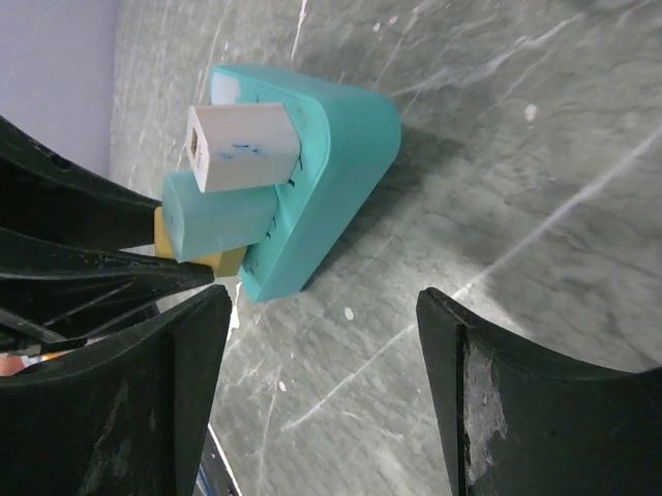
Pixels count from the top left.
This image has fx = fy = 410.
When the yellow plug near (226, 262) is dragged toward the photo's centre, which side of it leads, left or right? Right
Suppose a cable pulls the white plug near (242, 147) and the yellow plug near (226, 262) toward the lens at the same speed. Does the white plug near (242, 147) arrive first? Yes
